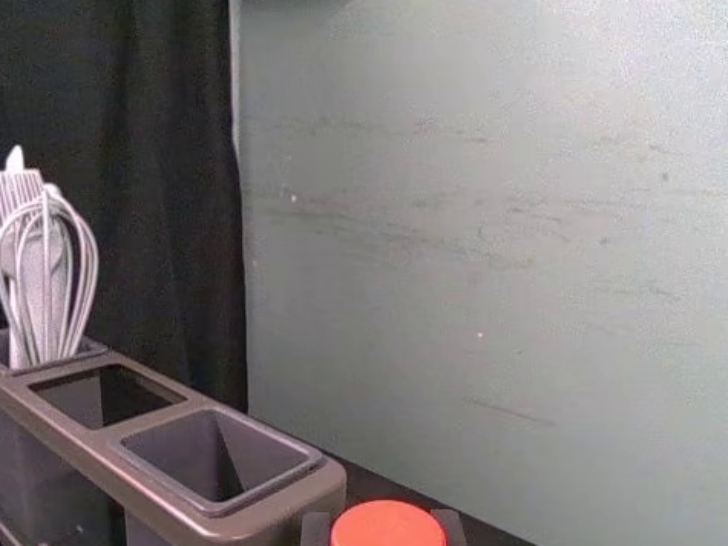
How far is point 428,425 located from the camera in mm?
824

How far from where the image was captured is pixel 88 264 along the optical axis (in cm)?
29.1

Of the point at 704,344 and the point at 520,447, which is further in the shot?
the point at 520,447

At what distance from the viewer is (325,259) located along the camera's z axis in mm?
892

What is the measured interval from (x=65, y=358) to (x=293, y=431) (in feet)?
2.421

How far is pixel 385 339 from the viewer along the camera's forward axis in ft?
2.784

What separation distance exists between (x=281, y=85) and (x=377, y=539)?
0.839m

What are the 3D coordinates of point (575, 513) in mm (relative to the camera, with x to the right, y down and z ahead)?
(254, 289, 716)

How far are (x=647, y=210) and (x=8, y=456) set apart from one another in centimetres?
59.5

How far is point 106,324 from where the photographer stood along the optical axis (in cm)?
92.8

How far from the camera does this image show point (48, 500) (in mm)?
292

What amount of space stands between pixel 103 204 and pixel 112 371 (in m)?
0.666

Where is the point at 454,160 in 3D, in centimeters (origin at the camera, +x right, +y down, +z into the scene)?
(10.9, -13.6, 74.6)

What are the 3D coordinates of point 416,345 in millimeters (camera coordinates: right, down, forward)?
(70, 99, 817)

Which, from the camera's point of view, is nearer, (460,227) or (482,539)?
(482,539)

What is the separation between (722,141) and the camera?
579 millimetres

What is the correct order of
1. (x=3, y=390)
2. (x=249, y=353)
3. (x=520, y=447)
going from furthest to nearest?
(x=249, y=353) → (x=520, y=447) → (x=3, y=390)

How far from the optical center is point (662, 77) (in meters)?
0.601

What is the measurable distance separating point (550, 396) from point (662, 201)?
9.83 inches

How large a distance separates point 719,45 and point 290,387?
2.360 feet

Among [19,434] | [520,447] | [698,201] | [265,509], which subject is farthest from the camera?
[520,447]

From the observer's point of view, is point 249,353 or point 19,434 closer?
point 19,434

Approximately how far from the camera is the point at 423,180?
2.543 ft
